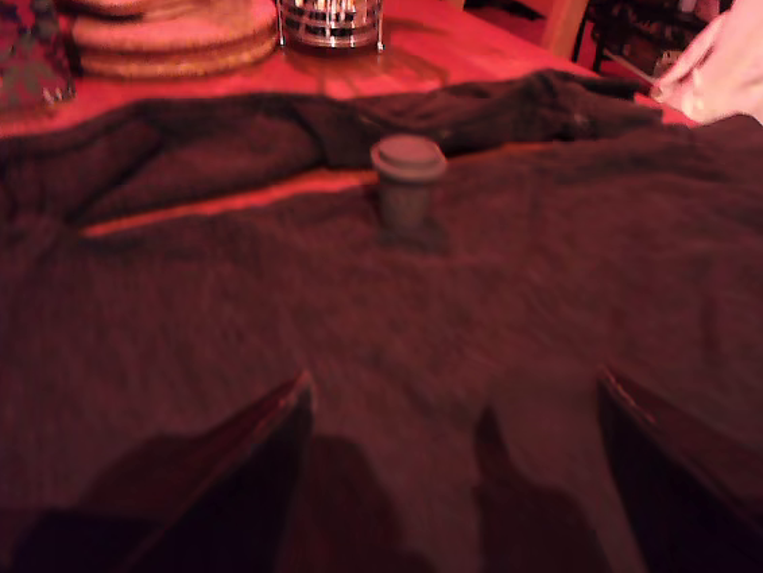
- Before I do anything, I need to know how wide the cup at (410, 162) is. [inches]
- 1 in
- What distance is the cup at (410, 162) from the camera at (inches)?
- 11 in
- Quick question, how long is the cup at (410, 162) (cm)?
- 4 cm
